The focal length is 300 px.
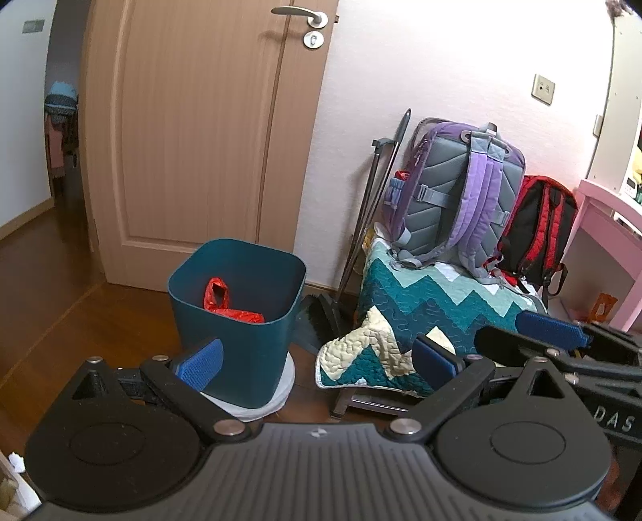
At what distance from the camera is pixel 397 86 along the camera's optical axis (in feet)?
2.480

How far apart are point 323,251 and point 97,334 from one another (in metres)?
0.887

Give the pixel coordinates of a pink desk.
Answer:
(602, 224)

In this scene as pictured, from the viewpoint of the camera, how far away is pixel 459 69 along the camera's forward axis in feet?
2.242

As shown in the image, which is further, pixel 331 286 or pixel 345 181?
pixel 331 286

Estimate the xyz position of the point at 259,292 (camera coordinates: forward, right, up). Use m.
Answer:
(0.665, -0.135, -0.061)

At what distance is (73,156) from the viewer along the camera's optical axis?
1693mm

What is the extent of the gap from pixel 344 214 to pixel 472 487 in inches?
39.37

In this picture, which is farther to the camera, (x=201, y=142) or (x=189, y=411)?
(x=201, y=142)

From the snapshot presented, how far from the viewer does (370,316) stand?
602 millimetres

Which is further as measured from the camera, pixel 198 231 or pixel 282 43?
pixel 198 231

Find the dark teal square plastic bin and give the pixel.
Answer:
[236, 308]

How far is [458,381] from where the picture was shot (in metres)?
0.079

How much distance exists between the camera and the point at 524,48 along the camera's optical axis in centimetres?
57.7

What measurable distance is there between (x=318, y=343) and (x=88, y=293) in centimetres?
96.0

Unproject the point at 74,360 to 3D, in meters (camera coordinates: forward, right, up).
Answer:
(0.703, -0.809, -0.314)

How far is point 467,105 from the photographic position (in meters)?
0.740

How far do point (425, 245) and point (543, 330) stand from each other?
0.659m

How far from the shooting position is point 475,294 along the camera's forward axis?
0.745 meters
